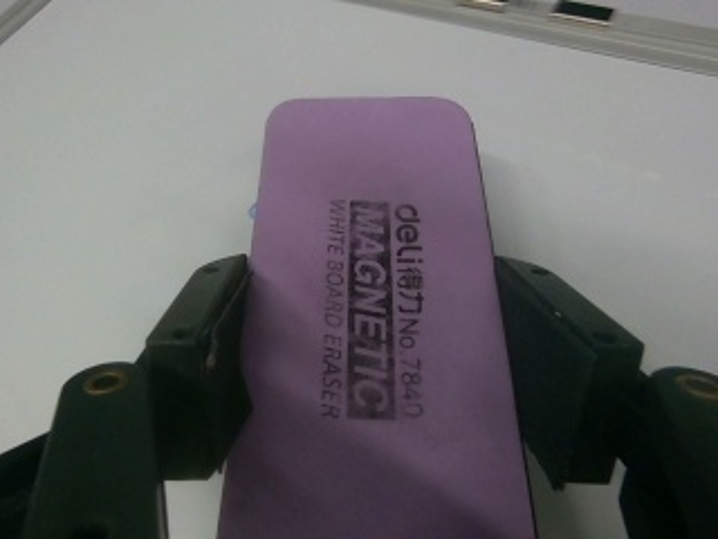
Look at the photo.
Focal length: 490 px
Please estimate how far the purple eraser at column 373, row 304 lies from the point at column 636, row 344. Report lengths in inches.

1.5 inches.

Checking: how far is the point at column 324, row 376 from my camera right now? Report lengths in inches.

3.1 inches.

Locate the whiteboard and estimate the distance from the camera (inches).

column 14, row 225, 6.5 inches

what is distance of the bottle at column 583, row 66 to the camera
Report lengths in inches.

There isn't a bottle in this view.

